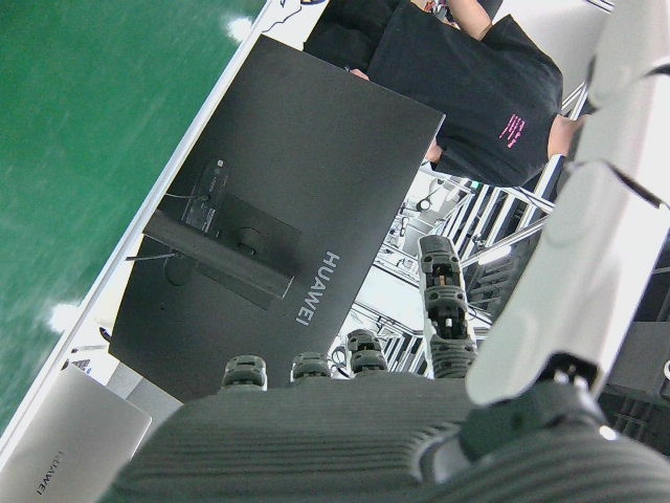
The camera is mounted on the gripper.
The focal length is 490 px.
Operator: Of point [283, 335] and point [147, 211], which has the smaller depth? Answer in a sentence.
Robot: Comparing point [283, 335] and point [147, 211], the smaller distance from the camera belongs to point [147, 211].
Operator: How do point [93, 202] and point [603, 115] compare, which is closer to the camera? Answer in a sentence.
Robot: Of point [93, 202] and point [603, 115], the lower depth value goes to point [603, 115].
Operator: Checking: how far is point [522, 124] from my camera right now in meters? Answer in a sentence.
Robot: Looking through the camera, point [522, 124] is about 1.154 m away.
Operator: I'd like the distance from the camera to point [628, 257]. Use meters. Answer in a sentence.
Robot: The distance between the lens and point [628, 257] is 0.067 m.
